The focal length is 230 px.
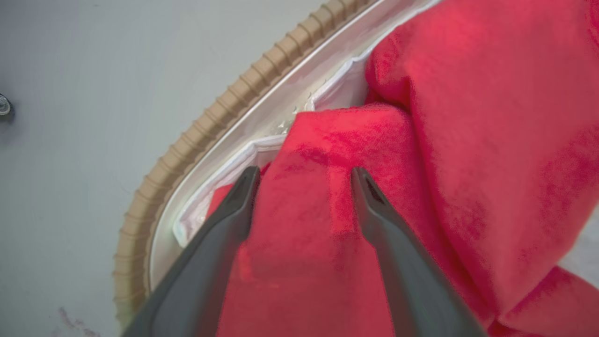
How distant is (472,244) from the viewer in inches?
3.46

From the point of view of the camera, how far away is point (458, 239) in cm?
9.2

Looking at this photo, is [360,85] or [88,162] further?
[88,162]

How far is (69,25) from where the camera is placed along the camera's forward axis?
25.7cm

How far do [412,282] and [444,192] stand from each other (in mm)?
51

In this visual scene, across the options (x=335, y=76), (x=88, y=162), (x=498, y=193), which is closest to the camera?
(x=498, y=193)

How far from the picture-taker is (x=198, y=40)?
0.256 meters

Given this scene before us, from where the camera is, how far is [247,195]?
0.276 ft

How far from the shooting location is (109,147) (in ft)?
0.808

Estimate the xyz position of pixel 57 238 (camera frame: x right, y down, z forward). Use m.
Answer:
(-0.276, 0.088, 0.238)

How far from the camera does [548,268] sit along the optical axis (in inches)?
3.07

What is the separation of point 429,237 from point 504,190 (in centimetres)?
3.5

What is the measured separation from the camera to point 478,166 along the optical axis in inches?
3.54

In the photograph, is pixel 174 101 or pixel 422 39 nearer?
pixel 422 39

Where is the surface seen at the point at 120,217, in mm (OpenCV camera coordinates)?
(-199, 63, 241)

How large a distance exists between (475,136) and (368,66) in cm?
6.5

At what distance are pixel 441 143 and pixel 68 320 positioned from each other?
397mm
